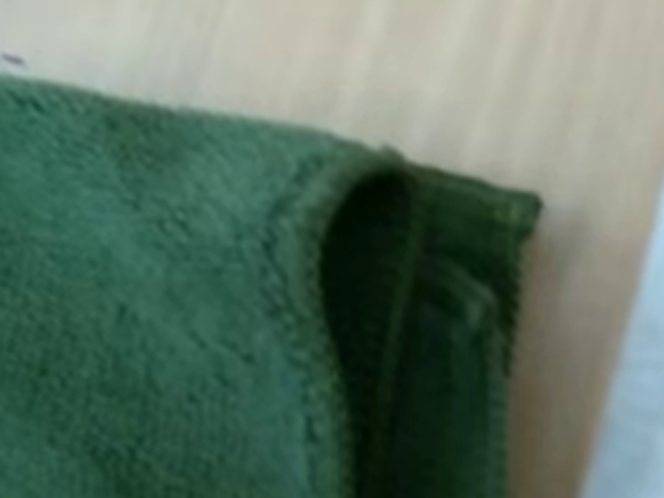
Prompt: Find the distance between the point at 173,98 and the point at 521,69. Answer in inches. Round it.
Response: Roughly 2 in in a straight line.

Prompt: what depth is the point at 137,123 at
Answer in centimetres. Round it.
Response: Roughly 13 cm.

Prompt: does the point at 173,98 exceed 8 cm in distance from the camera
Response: yes

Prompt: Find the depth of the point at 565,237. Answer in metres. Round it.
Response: 0.12 m, roughly.

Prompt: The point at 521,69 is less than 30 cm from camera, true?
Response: yes

